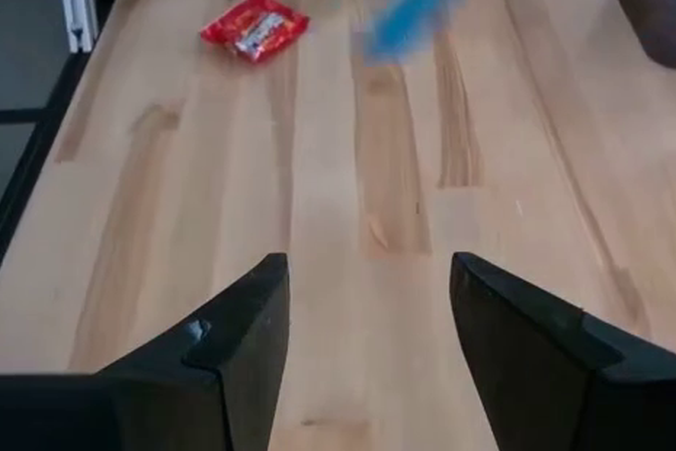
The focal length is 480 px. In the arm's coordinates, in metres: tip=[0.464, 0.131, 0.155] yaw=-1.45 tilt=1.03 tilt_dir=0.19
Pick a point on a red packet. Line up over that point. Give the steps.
Red packet: at (260, 25)
Where the gripper would land: (393, 431)
Offset right in the image ≈ -0.095 m
Offset up in the image ≈ 0.325 m
Image right, in the arm's axes = (cos(yaw), sin(yaw)) = (cos(-1.45), sin(-1.45)) = (0.121, -0.993)
Image up, in the arm's axes = (-sin(yaw), cos(yaw)) = (0.993, 0.121)
Move = offset right × image right + offset up × image up = -0.095 × (0.121, -0.993) + 0.325 × (0.993, 0.121) = (0.311, 0.134) m
Goal = tip + move = (0.464, 0.131) + (0.311, 0.134) = (0.775, 0.265) m
Distance to move = √(0.311² + 0.134²) = 0.339 m
Already lined up (within 0.02 m)? 0.339 ≥ 0.02, so no
